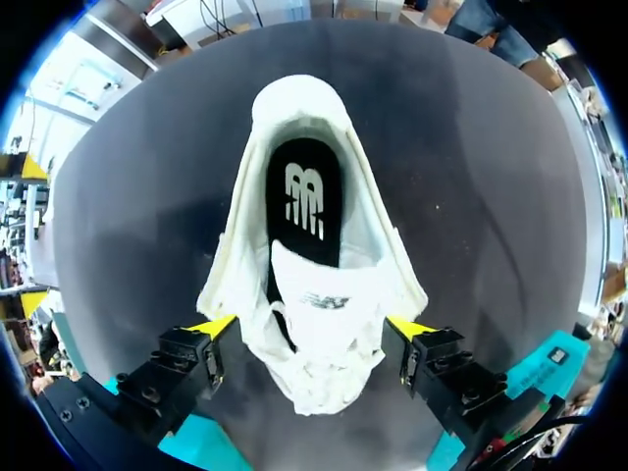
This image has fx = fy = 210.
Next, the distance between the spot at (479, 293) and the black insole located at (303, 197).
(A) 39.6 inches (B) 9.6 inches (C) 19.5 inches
B

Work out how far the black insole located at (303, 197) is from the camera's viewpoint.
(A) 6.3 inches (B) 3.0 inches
A

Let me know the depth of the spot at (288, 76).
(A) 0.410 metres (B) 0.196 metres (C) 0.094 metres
B

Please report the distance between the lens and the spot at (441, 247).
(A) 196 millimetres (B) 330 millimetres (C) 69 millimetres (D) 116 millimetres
A

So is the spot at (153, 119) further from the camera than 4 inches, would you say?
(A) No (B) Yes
B

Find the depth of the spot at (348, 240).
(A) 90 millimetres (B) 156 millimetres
B

